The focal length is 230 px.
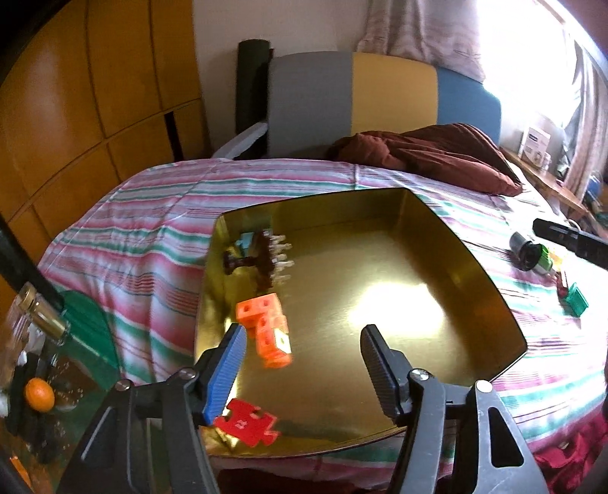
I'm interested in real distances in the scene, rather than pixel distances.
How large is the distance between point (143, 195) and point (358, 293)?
0.563 metres

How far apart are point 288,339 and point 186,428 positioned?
17.2 centimetres

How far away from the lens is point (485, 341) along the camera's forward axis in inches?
7.24

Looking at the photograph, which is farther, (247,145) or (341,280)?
(247,145)

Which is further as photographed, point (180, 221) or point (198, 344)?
point (180, 221)

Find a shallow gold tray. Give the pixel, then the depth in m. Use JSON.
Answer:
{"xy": [399, 258], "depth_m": 0.280}

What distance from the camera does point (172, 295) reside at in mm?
258

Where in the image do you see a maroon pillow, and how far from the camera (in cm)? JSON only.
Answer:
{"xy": [437, 152], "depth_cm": 45.4}

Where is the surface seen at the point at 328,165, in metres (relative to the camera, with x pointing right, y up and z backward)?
(0.060, 0.224, -0.483)

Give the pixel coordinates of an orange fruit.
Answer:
(39,394)

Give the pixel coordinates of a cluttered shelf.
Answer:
(551,179)

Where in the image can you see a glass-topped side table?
[84,342]

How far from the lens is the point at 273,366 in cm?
19.9

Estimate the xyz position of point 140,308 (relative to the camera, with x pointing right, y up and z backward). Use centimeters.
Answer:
(-20.6, -5.5, -24.4)

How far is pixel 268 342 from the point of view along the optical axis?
187 millimetres

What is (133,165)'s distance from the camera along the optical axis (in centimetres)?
72.5

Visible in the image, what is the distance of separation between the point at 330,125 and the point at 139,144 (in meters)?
0.838

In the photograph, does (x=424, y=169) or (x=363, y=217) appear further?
(x=424, y=169)

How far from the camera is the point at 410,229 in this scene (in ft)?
1.028

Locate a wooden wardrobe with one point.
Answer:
(95,95)

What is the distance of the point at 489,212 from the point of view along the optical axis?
0.373 meters

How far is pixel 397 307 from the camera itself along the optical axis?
23.2cm

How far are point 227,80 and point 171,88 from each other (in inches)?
13.46
